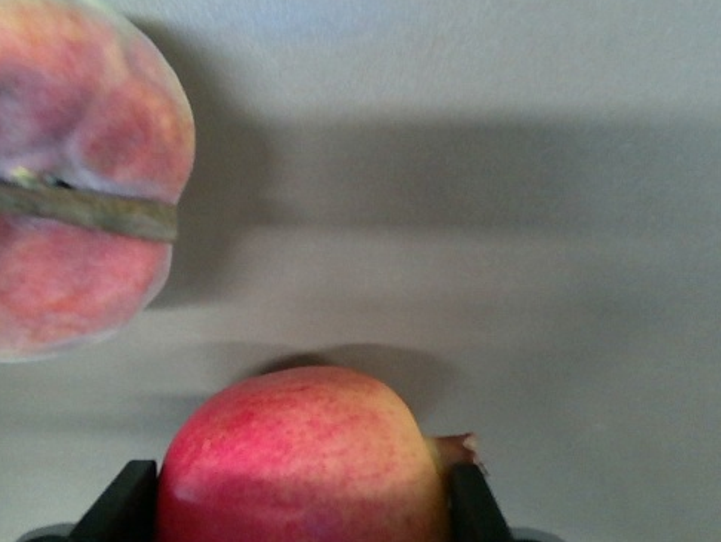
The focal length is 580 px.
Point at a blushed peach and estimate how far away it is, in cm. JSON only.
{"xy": [11, 196], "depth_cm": 9.7}
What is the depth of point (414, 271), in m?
0.168
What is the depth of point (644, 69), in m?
0.147
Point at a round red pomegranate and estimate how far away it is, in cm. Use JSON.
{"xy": [306, 496], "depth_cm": 12.5}
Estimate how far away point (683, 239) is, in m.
0.163
